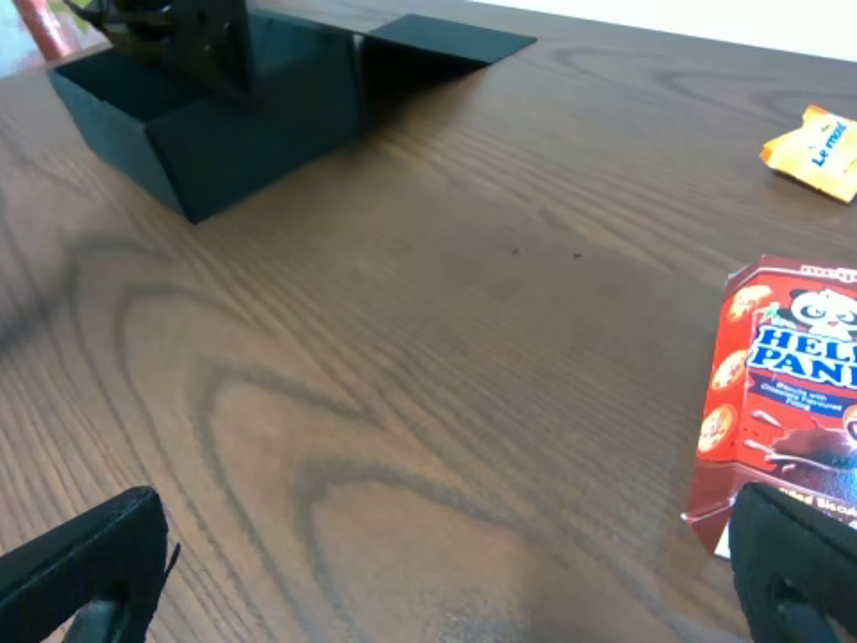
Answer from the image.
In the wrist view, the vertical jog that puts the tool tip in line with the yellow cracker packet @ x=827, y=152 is sixteen millimetres up.
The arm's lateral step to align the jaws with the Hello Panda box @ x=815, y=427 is one hundred thirty-five millimetres to the right.
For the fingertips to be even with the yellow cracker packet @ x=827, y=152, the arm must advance three hundred eight millimetres.
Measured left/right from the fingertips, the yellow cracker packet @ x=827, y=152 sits two hundred forty-six millimetres to the right.
